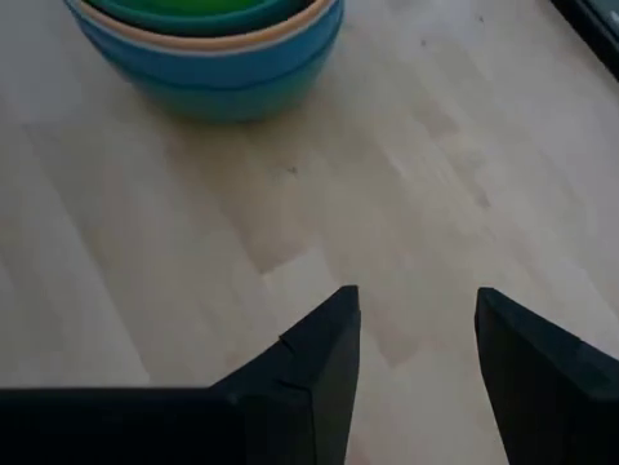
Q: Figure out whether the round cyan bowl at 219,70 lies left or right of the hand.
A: left
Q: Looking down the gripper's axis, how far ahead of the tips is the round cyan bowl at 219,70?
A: approx. 15.5 cm
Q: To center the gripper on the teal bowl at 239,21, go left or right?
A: left
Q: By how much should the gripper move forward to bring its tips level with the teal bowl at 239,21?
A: approx. 15.0 cm
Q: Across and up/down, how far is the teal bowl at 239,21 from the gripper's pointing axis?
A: left: 8.2 cm / up: 8.3 cm
